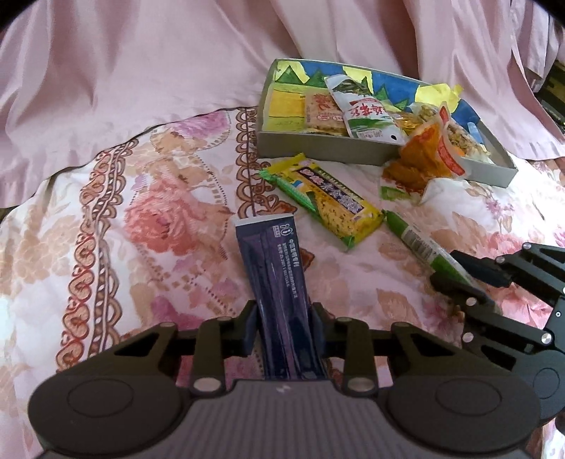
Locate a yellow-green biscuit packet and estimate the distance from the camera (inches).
325,201, 8.4 in
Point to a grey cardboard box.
318,147
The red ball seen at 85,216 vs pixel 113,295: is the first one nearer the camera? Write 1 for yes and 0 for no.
Not in this picture.
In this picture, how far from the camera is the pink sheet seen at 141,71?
12.2 in.
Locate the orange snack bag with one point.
424,155
